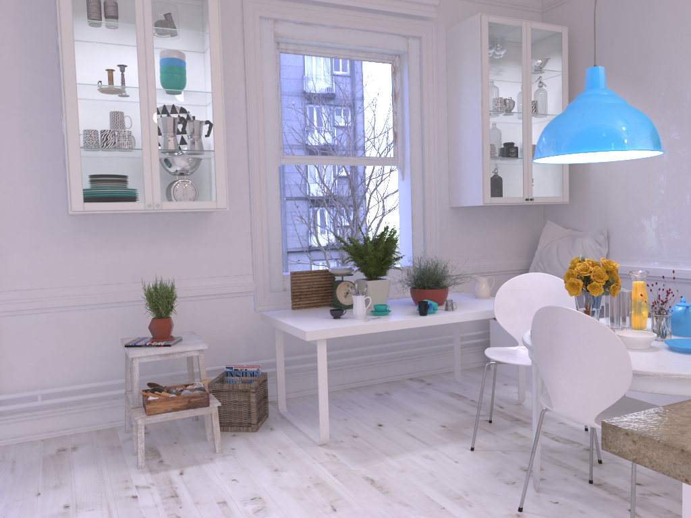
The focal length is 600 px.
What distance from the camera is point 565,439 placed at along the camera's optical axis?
308cm

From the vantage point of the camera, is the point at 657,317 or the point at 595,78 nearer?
the point at 657,317

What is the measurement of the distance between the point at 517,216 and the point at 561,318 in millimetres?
2898

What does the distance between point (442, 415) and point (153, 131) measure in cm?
228

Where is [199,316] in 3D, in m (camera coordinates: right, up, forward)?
(-0.91, -0.36, 3.73)

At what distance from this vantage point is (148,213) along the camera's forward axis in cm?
356

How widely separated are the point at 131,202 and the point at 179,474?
4.59 feet

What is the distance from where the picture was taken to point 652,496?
2.44m

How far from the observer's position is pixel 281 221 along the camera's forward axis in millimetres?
7470

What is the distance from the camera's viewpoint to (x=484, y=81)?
412 cm

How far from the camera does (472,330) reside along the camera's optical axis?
4669mm

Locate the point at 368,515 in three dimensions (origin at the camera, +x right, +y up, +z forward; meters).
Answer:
(0.09, -1.01, 2.35)

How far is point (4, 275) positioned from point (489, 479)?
2.72 m

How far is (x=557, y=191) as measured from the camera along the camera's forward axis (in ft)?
14.6

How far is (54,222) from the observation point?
11.0 ft

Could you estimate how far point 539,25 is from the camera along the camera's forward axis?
431 cm

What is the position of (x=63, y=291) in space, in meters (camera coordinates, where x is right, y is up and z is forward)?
(-1.60, -0.18, 3.39)

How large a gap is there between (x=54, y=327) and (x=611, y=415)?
2.88 metres

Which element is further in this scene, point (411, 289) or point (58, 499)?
point (411, 289)

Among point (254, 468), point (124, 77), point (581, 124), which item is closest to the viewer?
point (581, 124)

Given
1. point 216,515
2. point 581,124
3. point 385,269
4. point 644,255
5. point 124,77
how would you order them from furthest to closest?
point 644,255 > point 385,269 > point 124,77 > point 581,124 > point 216,515

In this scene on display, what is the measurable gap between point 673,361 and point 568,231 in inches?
106

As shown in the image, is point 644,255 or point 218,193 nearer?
point 218,193
